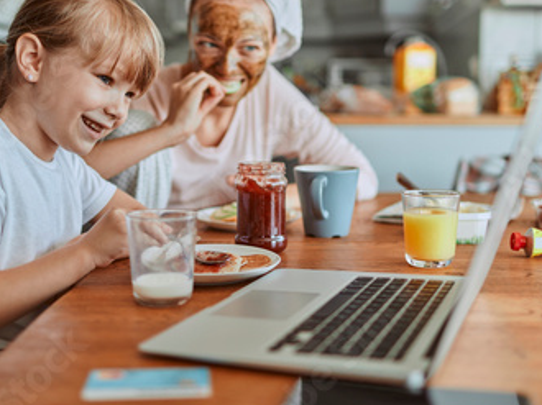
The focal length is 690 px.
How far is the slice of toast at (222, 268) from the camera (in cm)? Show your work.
Endpoints: (194, 267), (247, 262)
Real size: about 6.3 cm
Size in the image = sqrt((247 - 194)^2 + (267 - 262)^2) = 53 px
Distance from the camera = focal length * real size / size in the image = 690 * 6.3 / 53 = 82.0 cm
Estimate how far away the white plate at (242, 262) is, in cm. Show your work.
Endpoints: (195, 263), (279, 263)
Real size: about 9.7 cm
Size in the image = 279 - 195 = 84 px
Distance from the camera = focal length * real size / size in the image = 690 * 9.7 / 84 = 79.7 cm
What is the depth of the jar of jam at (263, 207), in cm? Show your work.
Endpoints: (260, 162), (260, 247)
Real size: about 12.6 cm
Size in the image = 247 - 162 = 85 px
Distance from the camera = focal length * real size / size in the image = 690 * 12.6 / 85 = 102.3 cm
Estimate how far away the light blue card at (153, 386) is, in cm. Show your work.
Endpoints: (82, 386), (211, 383)
Real size: about 9.0 cm
Size in the image = sqrt((211 - 82)^2 + (386 - 383)^2) = 129 px
Distance from the camera = focal length * real size / size in the image = 690 * 9.0 / 129 = 48.1 cm
